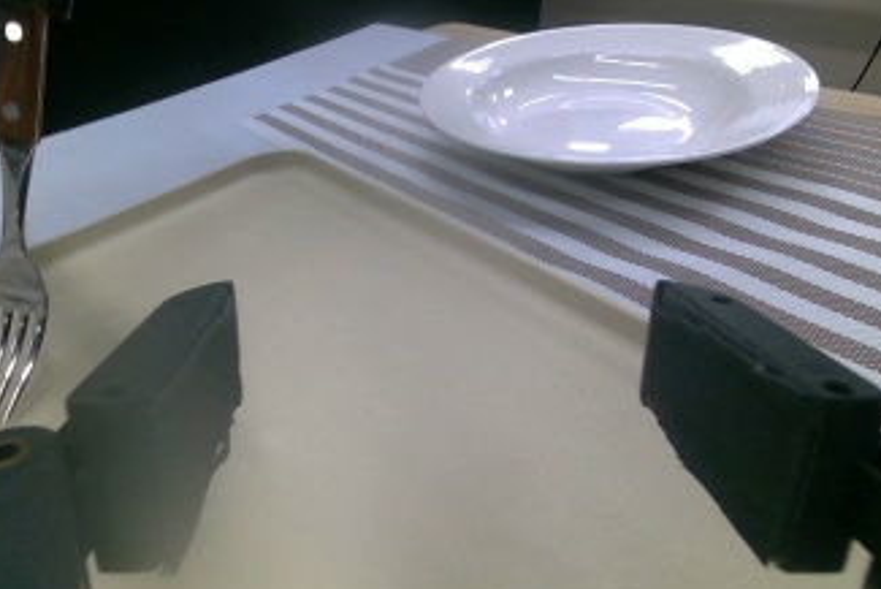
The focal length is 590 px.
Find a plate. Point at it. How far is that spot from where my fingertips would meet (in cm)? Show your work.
Where the fingertips would meet: pixel (436, 313), depth ≈ 11.2 cm
Plate: pixel (622, 93), depth ≈ 37.9 cm
Forward = object depth − fingertip depth = 37.9 − 11.2 = 26.7 cm
Right of the fingertips ≈ 14.1 cm
Down from the fingertips ≈ -12.6 cm
Straight-line distance = √(forward² + right² + down²) = √(26.7² + 14.1² + (-12.6)²) = 32.7 cm
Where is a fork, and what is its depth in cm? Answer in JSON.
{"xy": [12, 310], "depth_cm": 23.3}
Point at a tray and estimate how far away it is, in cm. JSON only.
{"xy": [386, 310], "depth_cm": 24.8}
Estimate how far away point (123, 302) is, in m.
0.277
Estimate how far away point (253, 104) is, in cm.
47.6
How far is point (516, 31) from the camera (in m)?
1.287
